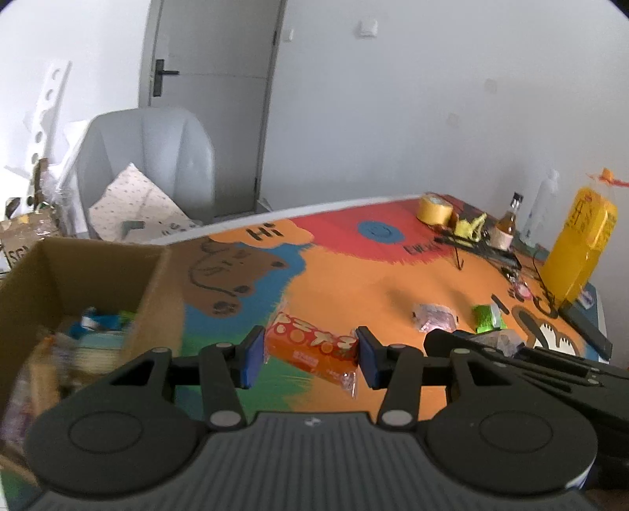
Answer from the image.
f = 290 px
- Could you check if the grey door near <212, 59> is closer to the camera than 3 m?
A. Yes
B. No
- A
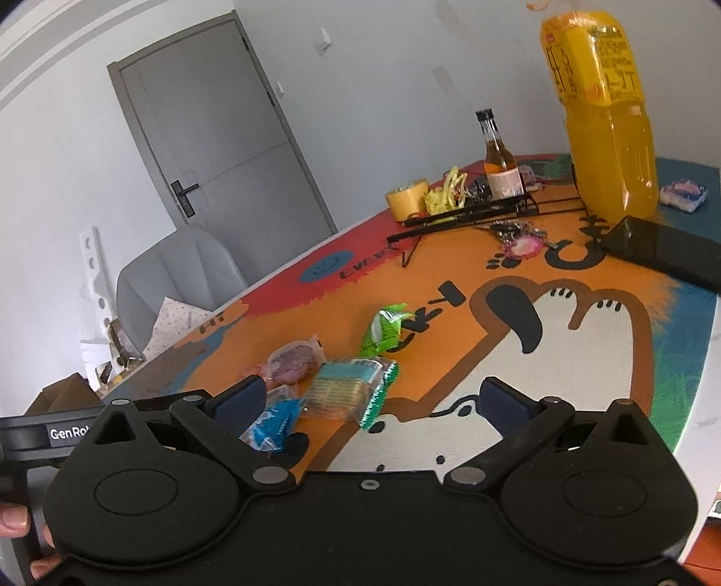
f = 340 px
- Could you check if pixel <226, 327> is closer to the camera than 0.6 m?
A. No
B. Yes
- B
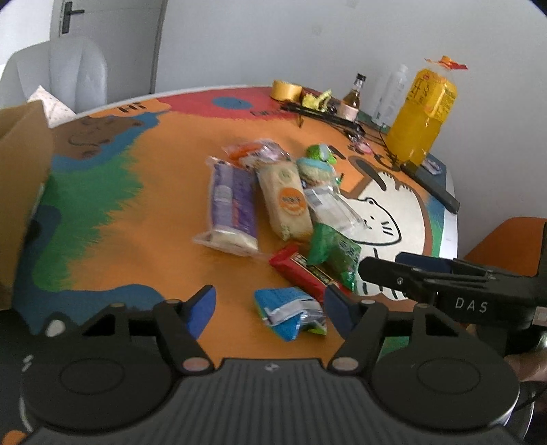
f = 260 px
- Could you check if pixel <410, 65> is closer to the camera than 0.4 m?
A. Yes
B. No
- B
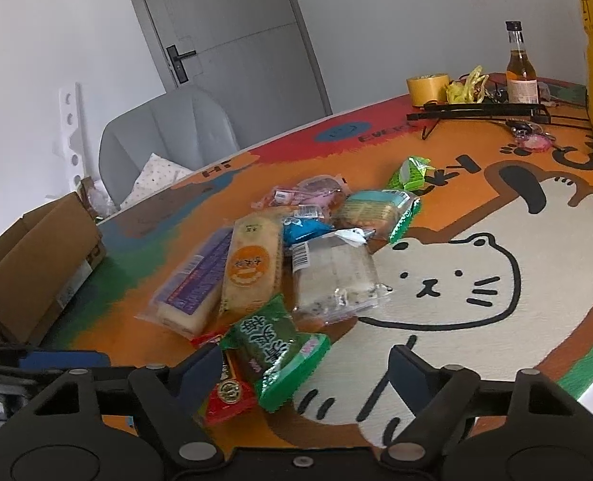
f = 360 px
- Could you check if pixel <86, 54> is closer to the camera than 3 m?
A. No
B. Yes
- B
